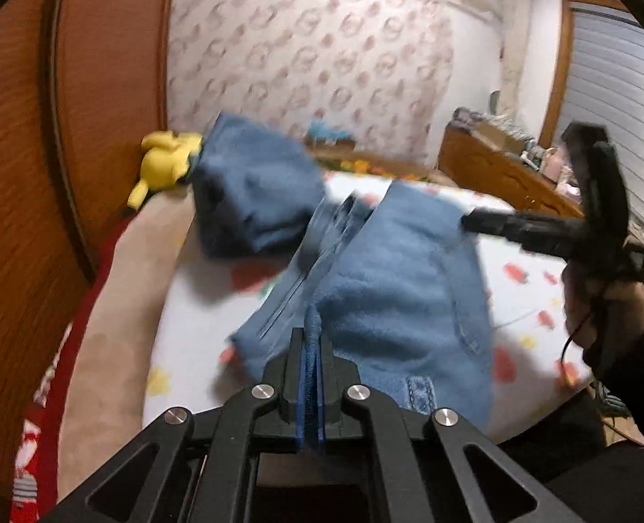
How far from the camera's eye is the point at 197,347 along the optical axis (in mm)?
204

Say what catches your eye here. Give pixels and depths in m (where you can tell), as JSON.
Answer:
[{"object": "blue denim pants", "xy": [391, 281]}, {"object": "yellow plush toy", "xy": [167, 164], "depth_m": 0.814}]

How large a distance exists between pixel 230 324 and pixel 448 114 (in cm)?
255.4

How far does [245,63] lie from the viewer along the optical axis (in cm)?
167.1

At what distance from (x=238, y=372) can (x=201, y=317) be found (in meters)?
0.07

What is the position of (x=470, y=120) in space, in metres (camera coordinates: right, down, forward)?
(1.209, -1.145, 1.865)

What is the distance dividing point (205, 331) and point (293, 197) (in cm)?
15.1

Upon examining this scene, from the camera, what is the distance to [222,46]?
1546 millimetres

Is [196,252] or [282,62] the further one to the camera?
[282,62]

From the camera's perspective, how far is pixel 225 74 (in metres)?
1.70

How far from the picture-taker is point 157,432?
5.5 cm

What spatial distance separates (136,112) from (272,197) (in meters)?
0.92

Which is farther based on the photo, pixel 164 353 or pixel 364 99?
pixel 364 99

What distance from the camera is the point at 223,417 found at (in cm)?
6.4

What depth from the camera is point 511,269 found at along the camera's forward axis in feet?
1.21

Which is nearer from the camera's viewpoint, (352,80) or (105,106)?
(105,106)

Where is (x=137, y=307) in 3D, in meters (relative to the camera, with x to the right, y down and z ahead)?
(-0.368, 0.091, 0.477)

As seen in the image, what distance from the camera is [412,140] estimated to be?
2159mm
